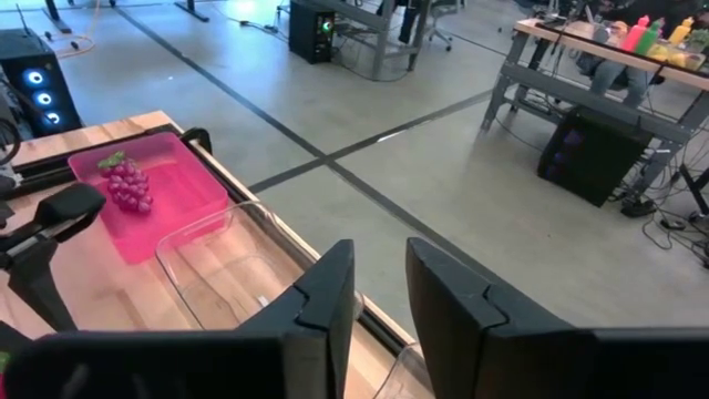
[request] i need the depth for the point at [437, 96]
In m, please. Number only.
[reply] 3.355
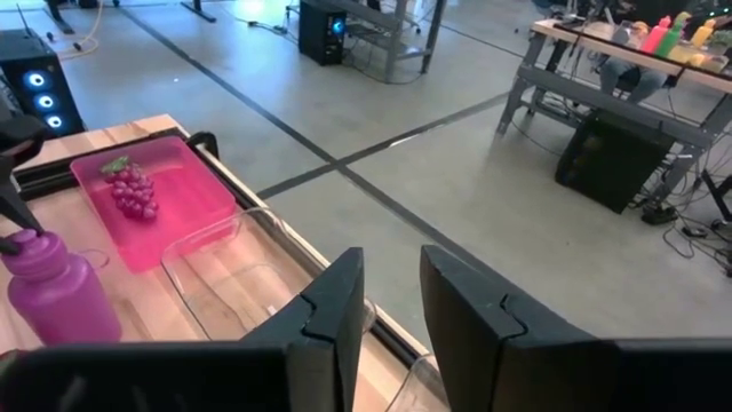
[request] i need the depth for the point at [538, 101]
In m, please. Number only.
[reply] 2.916
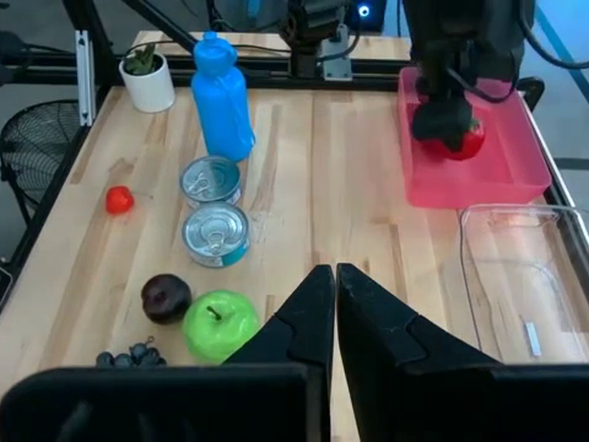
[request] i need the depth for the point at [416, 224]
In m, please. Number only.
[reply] 0.559
